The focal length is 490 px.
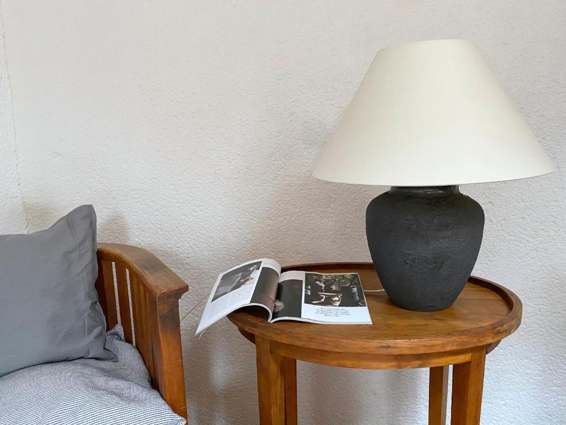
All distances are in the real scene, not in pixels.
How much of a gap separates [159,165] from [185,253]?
0.91 ft

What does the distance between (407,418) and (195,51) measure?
1.23 m

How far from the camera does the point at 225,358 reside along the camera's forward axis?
150 centimetres

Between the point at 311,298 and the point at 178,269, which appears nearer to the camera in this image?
the point at 311,298

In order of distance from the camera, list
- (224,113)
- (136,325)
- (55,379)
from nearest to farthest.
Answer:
1. (55,379)
2. (136,325)
3. (224,113)

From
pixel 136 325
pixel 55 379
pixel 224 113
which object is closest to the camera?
pixel 55 379

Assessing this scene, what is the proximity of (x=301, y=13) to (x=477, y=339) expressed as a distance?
0.95m

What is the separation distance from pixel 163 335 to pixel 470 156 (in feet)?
2.06

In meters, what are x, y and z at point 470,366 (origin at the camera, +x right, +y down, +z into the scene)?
(0.32, 0.26, 0.83)

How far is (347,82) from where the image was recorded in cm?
132

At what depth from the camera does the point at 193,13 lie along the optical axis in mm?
1361

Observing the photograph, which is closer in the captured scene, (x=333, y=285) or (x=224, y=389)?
(x=333, y=285)

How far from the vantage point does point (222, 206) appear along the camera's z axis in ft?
4.72

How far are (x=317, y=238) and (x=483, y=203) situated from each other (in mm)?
462

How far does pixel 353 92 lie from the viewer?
1.33m

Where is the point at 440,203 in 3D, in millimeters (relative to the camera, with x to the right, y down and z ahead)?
(279, -15, 857)

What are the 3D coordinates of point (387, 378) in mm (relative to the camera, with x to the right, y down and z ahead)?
(307, 486, 1424)

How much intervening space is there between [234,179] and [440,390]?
78 cm

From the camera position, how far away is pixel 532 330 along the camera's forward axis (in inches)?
51.8

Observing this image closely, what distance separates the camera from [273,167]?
1.40 metres

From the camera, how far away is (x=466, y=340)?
0.79 metres

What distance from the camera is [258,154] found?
1396 millimetres
